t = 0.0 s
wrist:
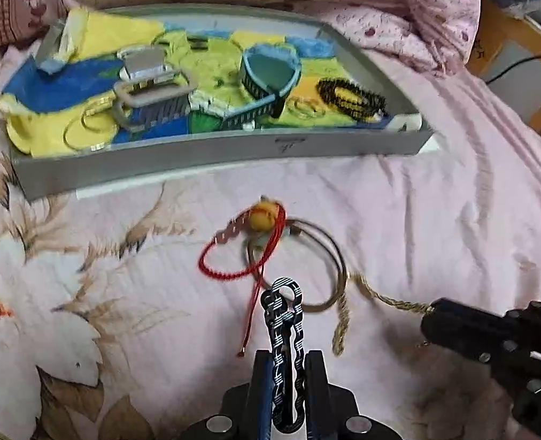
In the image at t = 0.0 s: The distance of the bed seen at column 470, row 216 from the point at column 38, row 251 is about 34.3 cm.
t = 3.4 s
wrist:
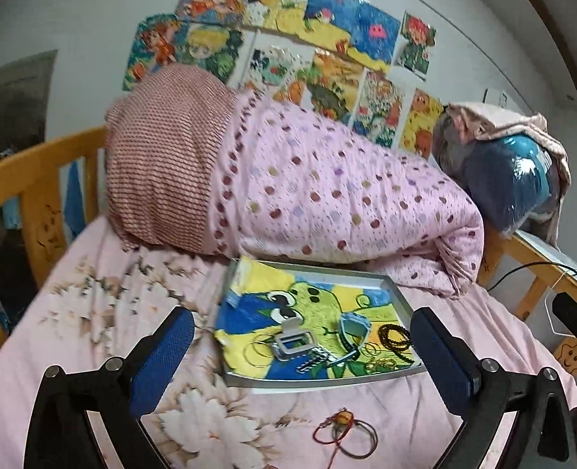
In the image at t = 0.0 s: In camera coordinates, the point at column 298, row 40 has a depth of 38.8 cm.
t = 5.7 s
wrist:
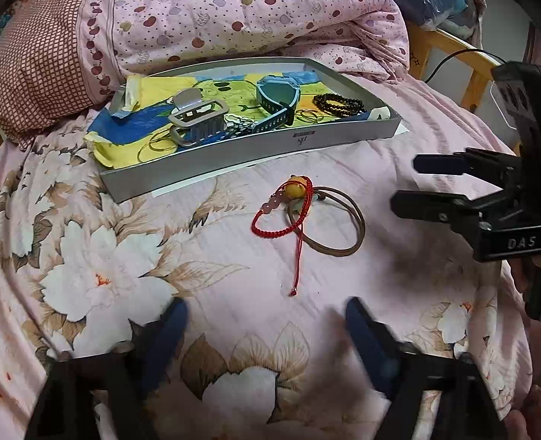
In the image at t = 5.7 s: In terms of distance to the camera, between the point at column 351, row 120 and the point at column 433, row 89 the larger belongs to the point at column 433, row 89.
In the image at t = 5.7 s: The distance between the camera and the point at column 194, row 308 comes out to 12.1 cm.
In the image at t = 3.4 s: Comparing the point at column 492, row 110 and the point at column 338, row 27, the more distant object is the point at column 338, row 27.
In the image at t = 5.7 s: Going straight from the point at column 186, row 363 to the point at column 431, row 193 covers 17.3 cm.
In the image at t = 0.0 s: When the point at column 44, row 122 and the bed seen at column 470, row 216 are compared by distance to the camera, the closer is the point at column 44, row 122.
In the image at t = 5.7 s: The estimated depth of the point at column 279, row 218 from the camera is 16.7 cm.
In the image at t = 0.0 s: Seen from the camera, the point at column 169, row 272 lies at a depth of 16.4 cm.
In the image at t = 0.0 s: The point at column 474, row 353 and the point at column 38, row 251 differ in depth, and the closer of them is the point at column 474, row 353.
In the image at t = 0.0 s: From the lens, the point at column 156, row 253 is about 16.9 cm away.
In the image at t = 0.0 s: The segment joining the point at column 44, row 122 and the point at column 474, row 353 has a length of 31.0 cm.
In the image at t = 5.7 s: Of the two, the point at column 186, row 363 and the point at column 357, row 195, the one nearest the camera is the point at column 186, row 363.
